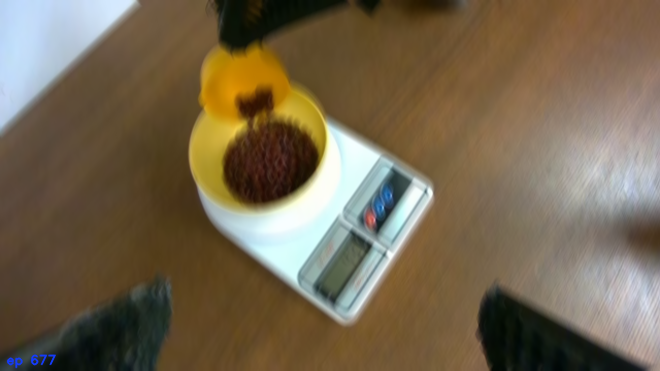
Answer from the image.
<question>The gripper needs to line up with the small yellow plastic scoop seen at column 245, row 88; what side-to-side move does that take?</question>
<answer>About 6 centimeters to the left, I think.</answer>
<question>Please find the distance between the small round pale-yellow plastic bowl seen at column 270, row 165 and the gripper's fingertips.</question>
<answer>Distance is 23 centimeters.</answer>
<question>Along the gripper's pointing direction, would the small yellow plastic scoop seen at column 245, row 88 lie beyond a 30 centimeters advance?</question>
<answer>No</answer>
